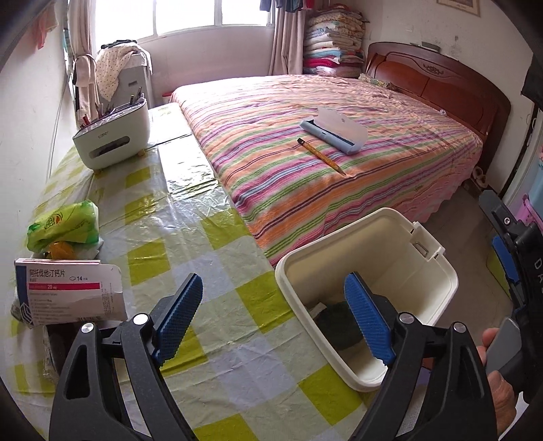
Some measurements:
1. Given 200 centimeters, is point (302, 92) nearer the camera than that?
yes
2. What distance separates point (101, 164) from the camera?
36.0 centimeters
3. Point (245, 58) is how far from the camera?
206.0 centimeters
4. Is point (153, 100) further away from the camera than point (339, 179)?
yes
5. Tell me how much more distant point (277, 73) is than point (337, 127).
184.2 centimeters
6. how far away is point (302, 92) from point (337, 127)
57.0 centimeters
